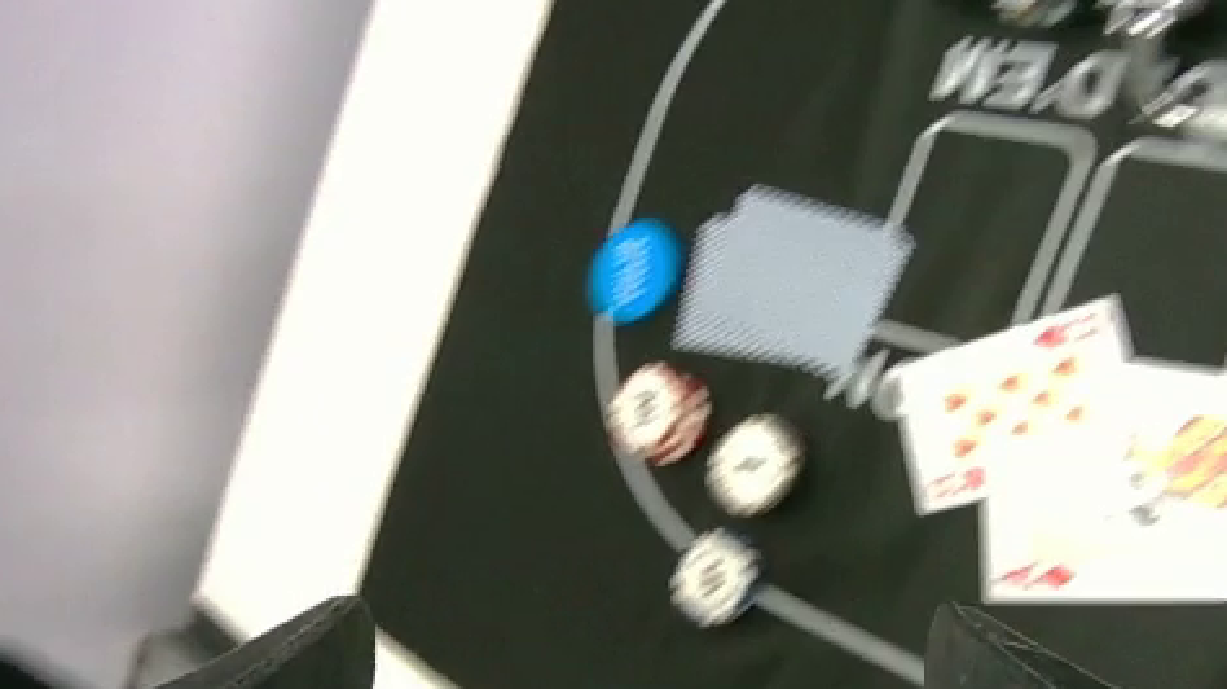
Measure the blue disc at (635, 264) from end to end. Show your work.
True size ≈ 5.2 cm
Opposite edges: (635, 221), (635, 322)
Size in the image = 322 − 221 = 101 px
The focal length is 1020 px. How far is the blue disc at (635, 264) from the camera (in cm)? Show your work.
Depth = focal length × true size ÷ size in the image = 1020 × 5.2 ÷ 101 = 52.5 cm
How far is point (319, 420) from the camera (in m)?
0.663
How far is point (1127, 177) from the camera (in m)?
0.381
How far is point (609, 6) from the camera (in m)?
0.550
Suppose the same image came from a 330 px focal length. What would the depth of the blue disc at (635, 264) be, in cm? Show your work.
Depth = focal length × true size ÷ size in the image = 330 × 5.2 ÷ 101 = 17.0 cm
